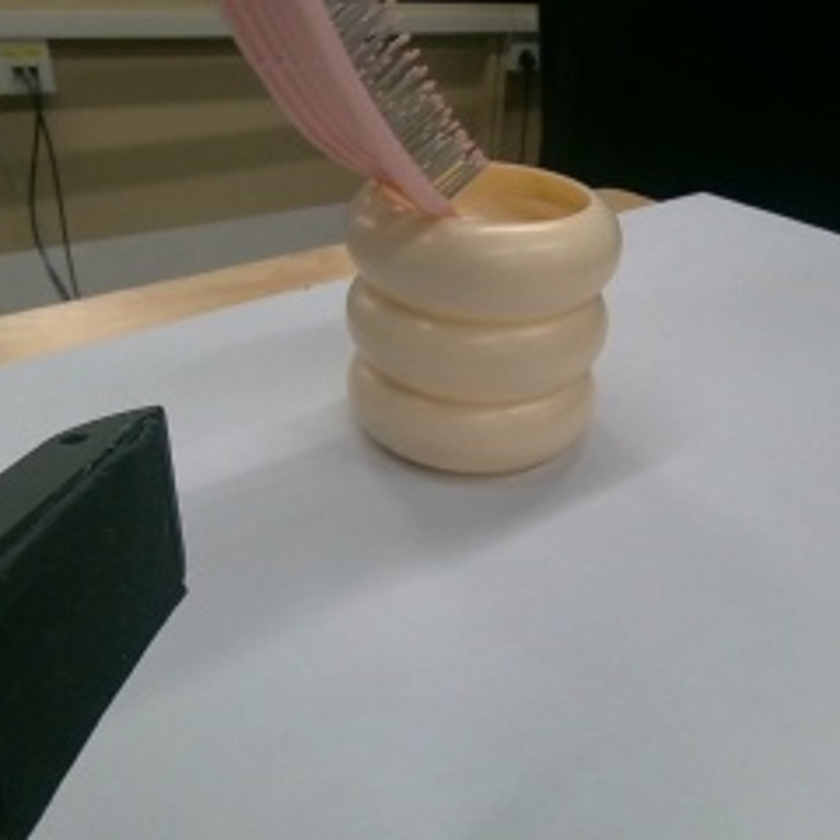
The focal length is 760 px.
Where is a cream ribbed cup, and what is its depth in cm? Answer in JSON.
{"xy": [474, 292], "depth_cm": 25.1}
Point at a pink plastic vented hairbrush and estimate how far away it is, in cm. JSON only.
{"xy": [330, 54], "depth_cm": 19.6}
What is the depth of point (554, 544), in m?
0.269
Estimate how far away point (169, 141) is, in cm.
145.7
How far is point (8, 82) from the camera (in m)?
1.256
